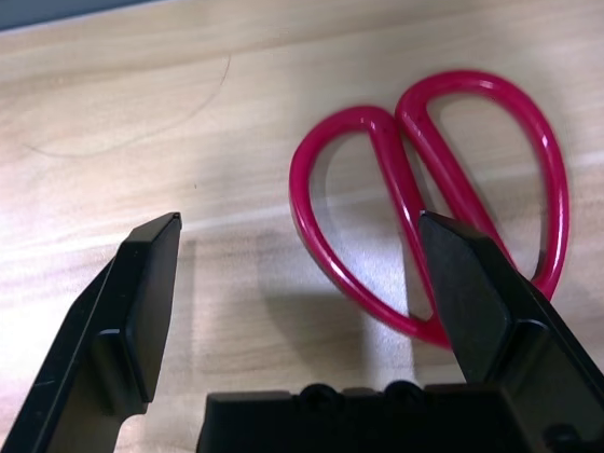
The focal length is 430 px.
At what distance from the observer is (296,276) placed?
146 mm

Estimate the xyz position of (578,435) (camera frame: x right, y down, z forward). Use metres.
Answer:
(0.043, 0.033, 0.068)

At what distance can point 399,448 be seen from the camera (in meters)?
0.06

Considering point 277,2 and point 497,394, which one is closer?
point 497,394

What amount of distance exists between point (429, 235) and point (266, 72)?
3.41 inches

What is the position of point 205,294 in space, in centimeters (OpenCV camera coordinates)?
(-3.4, 2.4, 14.8)

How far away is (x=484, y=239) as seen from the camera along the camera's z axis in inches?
4.10

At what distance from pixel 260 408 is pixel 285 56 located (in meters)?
0.14

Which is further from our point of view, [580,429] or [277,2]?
[277,2]

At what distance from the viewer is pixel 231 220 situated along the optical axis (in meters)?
0.15

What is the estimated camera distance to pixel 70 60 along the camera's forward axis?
17.0 cm

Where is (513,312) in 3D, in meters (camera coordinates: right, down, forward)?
(0.041, 0.017, 0.083)

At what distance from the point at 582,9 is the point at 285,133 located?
113 millimetres

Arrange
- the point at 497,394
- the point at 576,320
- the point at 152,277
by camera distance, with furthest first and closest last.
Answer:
the point at 576,320, the point at 152,277, the point at 497,394

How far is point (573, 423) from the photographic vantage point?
2.89 inches

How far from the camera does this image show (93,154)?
16.1cm

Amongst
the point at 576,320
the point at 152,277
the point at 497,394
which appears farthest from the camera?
the point at 576,320

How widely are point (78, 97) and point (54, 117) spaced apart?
0.01 meters

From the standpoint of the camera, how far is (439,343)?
0.437 ft

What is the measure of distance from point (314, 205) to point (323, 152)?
20 mm

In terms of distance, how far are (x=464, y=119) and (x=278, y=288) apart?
3.48 inches

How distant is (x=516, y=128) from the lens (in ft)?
0.49

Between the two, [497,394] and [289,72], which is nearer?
[497,394]
